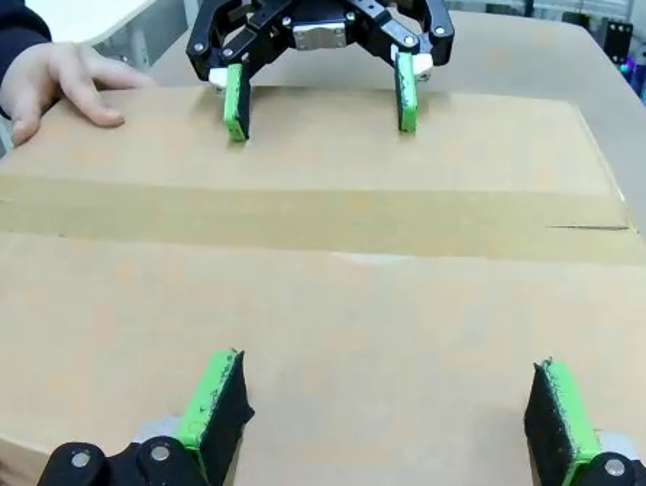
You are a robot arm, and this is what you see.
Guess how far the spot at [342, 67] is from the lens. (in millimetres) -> 586mm from the camera.
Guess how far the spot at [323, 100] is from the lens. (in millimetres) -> 304mm from the camera.
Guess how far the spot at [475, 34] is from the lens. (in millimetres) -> 654mm from the camera.
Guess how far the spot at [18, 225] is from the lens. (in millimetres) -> 234mm from the camera.
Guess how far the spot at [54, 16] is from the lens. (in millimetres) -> 953mm from the camera.
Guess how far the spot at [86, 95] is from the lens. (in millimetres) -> 305mm from the camera.
